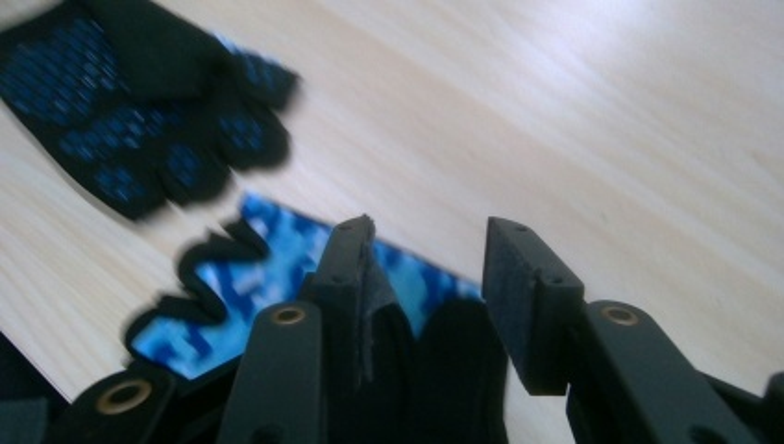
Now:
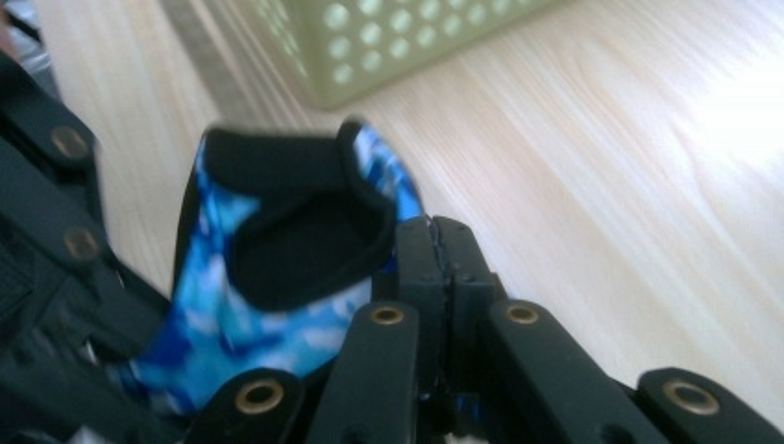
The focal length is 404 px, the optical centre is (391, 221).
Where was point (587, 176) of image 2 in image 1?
out of view
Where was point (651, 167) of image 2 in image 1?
out of view
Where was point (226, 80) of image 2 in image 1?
out of view
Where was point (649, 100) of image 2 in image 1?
out of view
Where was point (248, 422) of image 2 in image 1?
on the gripper
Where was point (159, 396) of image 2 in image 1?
moved
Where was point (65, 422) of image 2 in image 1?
on the gripper
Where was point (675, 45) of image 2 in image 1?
out of view
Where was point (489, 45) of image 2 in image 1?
out of view
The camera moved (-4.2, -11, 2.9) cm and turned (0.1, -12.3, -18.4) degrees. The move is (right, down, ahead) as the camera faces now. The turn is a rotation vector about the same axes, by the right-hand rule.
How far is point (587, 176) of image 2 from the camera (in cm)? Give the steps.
Match in image 1: out of view, so can't triangulate
Depth ≈ 18.8 cm
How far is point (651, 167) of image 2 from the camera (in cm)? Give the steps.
Match in image 1: out of view, so can't triangulate
Depth ≈ 18.9 cm
